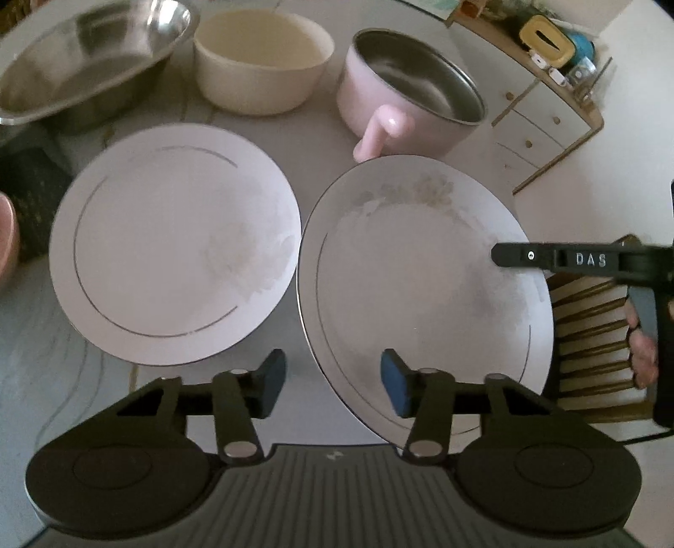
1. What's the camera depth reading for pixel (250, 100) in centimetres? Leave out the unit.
19.3
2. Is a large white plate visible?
Yes
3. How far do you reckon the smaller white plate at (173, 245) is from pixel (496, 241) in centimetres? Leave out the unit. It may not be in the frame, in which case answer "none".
22.8
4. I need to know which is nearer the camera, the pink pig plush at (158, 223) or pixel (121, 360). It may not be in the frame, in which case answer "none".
none
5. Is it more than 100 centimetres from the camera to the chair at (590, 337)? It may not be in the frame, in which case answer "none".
No
